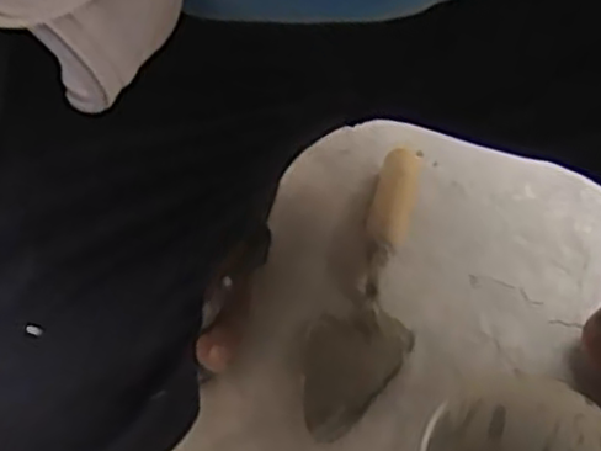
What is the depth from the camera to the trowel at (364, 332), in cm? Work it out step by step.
Opposite edges: (421, 158), (305, 425)
Real size parallel to the image plane ~ 23.3 cm
Apparent size = sqrt((421 - 305)**2 + (425 - 158)**2) = 291 px
Focal length ~ 850 px
Distance from the camera = focal length * real size / apparent size = 850 * 23.3 / 291 = 68.1 cm
